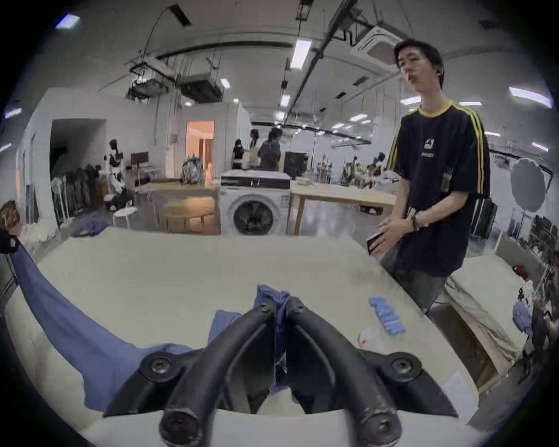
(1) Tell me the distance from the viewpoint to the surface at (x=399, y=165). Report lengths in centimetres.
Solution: 57.5
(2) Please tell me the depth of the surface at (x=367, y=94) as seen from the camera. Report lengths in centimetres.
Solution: 500.5
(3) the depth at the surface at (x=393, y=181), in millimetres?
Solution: 3464
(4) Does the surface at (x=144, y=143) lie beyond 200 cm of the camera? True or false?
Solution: True.
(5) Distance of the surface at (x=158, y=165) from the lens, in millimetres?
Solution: 4678
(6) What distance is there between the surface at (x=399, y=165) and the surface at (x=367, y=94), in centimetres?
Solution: 746.4
